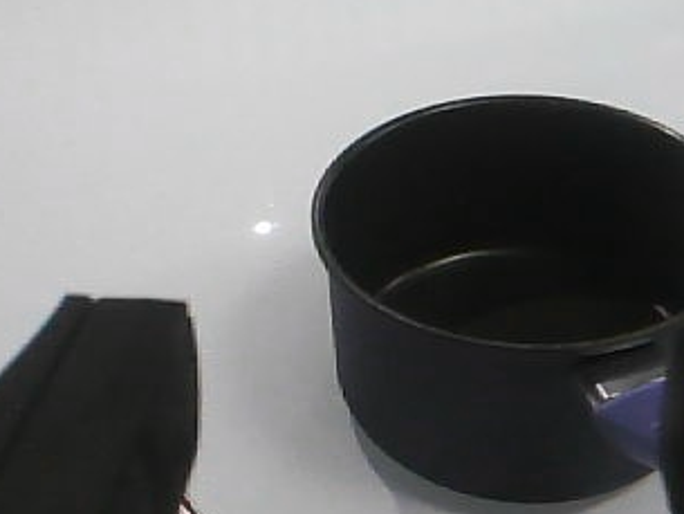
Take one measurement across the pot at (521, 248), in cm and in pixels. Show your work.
True span ≈ 17.6 cm
Edge pixels: (428, 477), (581, 101)
Span in pixels = sqrt((581 - 428)^2 + (477 - 101)^2) = 406 px
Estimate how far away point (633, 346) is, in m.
0.367
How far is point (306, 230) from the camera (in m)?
0.552
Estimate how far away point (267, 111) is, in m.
0.657
